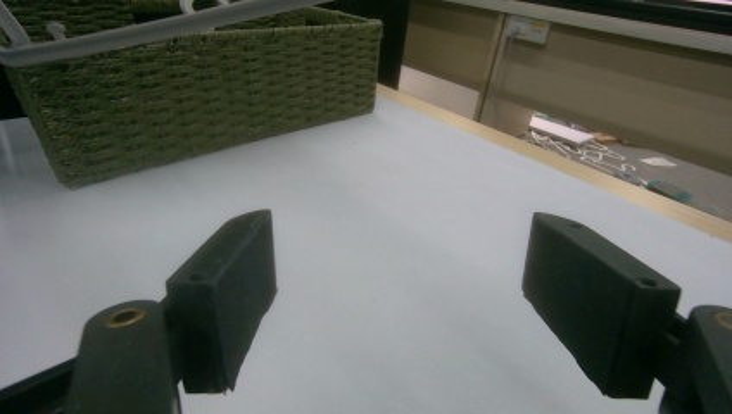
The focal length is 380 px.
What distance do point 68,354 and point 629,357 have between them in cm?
25.9

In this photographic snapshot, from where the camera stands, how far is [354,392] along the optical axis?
20.0 cm

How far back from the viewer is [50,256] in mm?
266

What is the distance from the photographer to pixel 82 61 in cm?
29.9

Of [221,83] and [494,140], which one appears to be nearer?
[221,83]

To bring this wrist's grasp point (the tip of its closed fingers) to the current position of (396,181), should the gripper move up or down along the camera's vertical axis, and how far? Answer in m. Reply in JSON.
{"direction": "up", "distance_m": 0.032}

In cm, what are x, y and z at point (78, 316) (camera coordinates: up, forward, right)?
(-6.7, 22.7, -17.5)

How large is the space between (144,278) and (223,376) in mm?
223

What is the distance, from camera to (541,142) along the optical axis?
6.813 feet

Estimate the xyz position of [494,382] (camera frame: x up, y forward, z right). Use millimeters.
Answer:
(-99, 210, 73)

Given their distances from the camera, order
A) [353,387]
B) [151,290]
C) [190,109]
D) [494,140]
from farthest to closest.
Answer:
1. [494,140]
2. [190,109]
3. [151,290]
4. [353,387]

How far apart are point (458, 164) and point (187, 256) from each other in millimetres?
294

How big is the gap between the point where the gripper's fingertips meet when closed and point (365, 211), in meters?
0.227

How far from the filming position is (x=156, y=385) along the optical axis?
0.048 meters

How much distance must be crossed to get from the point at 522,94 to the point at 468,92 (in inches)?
10.12

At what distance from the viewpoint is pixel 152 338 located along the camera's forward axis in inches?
2.28

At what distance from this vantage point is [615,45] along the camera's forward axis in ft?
4.216

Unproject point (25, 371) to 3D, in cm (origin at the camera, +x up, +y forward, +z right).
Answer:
(-8.7, 19.7, -17.9)

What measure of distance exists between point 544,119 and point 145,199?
7.110 feet

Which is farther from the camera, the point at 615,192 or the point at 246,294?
the point at 615,192

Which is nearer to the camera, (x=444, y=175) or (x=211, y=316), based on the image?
(x=211, y=316)

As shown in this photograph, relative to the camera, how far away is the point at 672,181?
1.810 metres

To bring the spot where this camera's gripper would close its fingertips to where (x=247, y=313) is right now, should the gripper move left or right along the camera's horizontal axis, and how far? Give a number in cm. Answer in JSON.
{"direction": "left", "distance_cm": 3.4}

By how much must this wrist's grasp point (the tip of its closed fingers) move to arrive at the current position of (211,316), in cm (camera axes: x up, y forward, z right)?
(-1.3, -4.5, -3.6)

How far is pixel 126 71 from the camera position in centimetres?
32.2

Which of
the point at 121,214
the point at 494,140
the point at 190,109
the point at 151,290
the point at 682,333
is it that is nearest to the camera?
the point at 682,333

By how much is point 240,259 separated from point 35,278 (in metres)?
0.260
